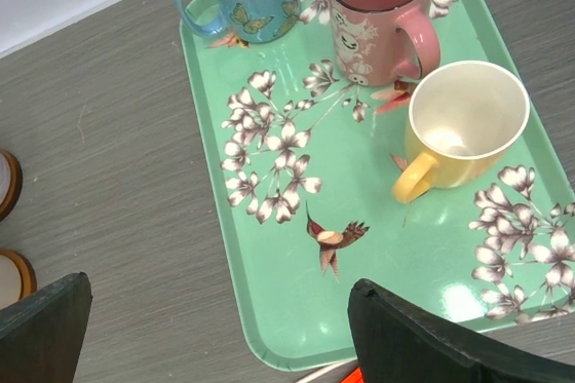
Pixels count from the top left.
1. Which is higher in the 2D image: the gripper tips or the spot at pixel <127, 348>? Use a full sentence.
In the 2D image, the gripper tips appear higher than the spot at pixel <127, 348>.
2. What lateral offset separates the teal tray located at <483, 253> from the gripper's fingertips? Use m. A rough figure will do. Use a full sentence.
Centering the tool tip on the teal tray located at <483, 253> calls for a sideways translation of 0.23 m right.
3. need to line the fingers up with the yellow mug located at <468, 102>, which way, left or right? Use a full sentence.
Aligning the TCP with the yellow mug located at <468, 102> requires a shift to the right.
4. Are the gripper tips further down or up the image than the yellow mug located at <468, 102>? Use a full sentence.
The gripper tips are further down in the image.
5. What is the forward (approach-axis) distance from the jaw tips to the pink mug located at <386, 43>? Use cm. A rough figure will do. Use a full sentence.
The remaining forward travel before the fingers are even with the pink mug located at <386, 43> is 29 cm.
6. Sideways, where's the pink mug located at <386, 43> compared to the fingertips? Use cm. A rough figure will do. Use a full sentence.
The left-right offset of the pink mug located at <386, 43> with respect to the end effector is 14 cm right.
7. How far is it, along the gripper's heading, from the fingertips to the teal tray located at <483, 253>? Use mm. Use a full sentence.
Measured along the approach axis, the fingertips are short of the teal tray located at <483, 253> by 157 mm.
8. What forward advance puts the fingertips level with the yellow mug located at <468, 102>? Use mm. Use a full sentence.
Measured along the approach axis, the fingertips are short of the yellow mug located at <468, 102> by 234 mm.
